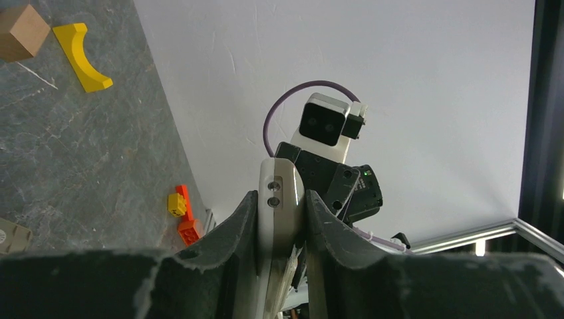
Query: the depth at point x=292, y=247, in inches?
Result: I'd estimate 4.5in.
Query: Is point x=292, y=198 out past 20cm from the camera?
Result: nope
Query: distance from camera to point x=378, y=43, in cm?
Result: That's 69.3cm.
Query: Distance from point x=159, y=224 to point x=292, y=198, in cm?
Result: Just about 42.0cm.
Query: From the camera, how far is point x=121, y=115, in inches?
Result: The depth is 16.9in.
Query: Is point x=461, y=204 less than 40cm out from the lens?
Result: nope
